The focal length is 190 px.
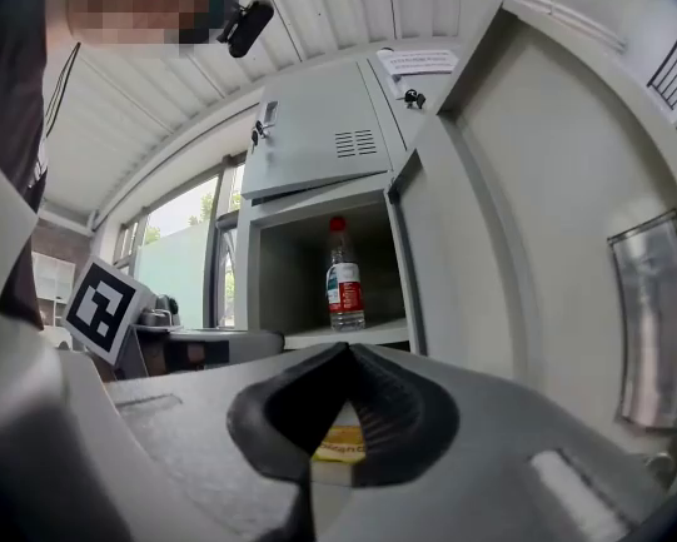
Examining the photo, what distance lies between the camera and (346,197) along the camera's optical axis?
28.0cm

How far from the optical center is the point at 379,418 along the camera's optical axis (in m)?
0.08

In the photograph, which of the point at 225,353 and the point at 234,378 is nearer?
the point at 234,378

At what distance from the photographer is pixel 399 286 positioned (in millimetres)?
610

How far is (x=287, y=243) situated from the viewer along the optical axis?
431 millimetres

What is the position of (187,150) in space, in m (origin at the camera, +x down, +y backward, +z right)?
(-1.033, -1.223, -1.370)

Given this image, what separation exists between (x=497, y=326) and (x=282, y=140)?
0.41 m

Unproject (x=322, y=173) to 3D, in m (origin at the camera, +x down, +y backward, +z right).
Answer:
(-0.156, -0.278, -0.027)

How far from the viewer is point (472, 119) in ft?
0.34

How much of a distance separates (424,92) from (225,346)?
0.51m

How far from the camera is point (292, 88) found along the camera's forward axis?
335 mm

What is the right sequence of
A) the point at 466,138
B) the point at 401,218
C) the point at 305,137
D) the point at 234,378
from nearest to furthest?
the point at 234,378 < the point at 466,138 < the point at 401,218 < the point at 305,137

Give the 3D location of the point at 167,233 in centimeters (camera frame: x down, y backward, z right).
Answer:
(-35.4, -159.6, -183.6)

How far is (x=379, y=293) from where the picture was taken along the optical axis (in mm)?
622

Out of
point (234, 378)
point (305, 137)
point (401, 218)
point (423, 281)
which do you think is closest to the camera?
point (234, 378)

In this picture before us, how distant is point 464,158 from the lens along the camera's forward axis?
0.11m

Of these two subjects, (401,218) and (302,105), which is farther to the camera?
(302,105)

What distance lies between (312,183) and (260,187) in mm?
89

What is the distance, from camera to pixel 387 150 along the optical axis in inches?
10.69

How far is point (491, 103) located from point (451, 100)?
38 mm

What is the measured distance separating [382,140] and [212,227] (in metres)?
1.43

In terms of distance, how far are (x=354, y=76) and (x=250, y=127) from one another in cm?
131.2
